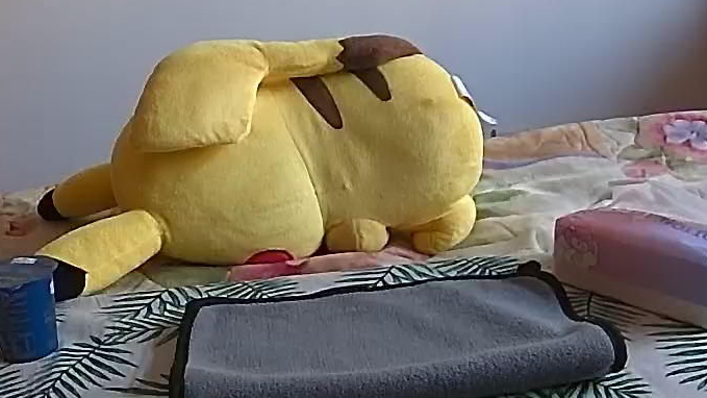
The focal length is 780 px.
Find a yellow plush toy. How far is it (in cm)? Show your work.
Position in the image: (292, 185)
Edge pixels: (252, 41), (275, 258)
Size in the image = sqrt((275 - 252)^2 + (258 - 41)^2) = 218 px
True size: about 22.0 cm
Depth = focal length * true size / size in the image = 780 * 22.0 / 218 = 78.7 cm
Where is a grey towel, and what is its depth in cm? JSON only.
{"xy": [390, 351], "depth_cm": 51.5}
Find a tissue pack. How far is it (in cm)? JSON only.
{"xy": [656, 260], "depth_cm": 53.9}
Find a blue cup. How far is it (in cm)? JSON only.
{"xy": [20, 309], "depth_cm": 54.8}
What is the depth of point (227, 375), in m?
0.474
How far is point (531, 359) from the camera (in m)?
0.467
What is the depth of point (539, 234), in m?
0.773
